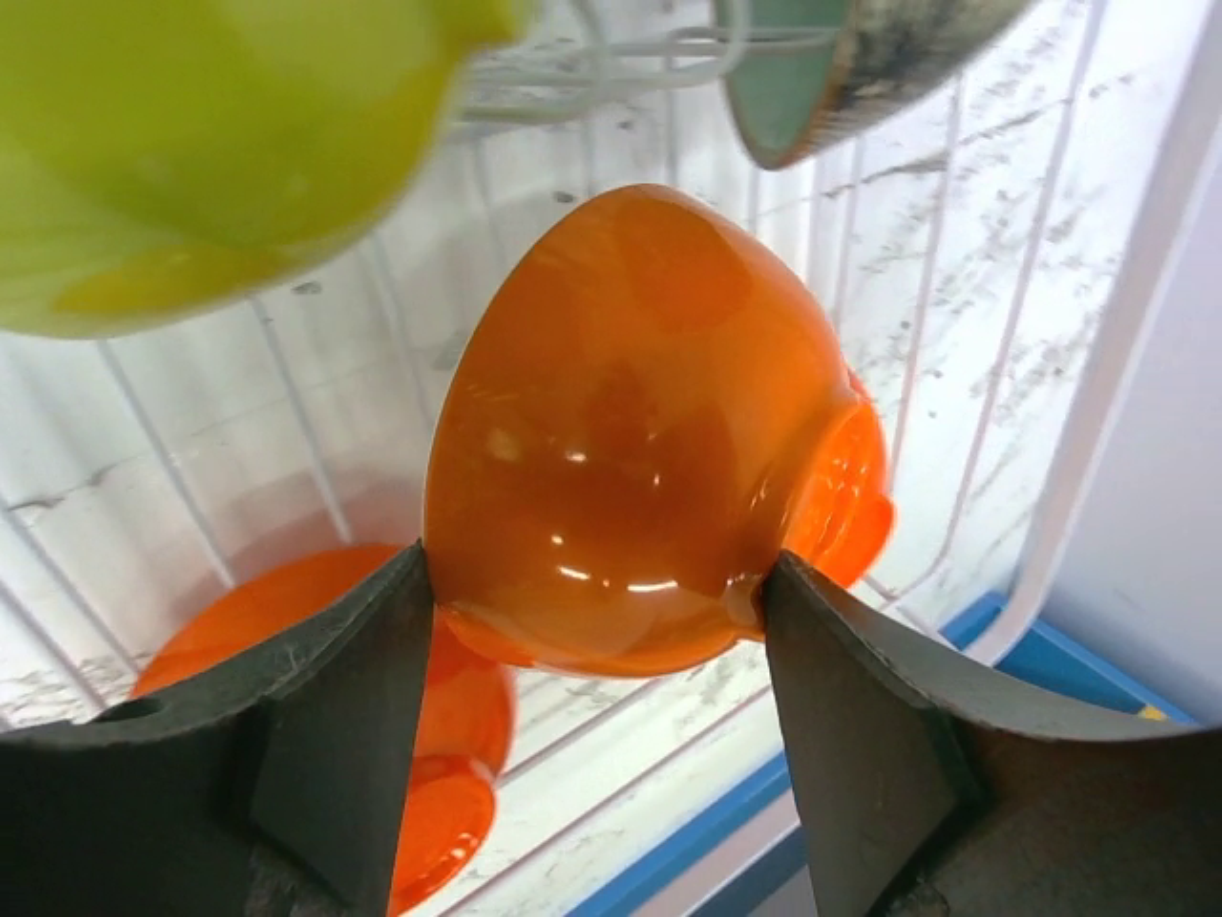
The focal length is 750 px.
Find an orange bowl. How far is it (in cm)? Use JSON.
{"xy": [655, 425], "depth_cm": 13.1}
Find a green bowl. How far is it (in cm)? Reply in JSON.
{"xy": [795, 100], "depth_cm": 12.5}
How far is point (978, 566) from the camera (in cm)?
57.7
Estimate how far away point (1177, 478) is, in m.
0.49
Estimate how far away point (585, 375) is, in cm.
13.1
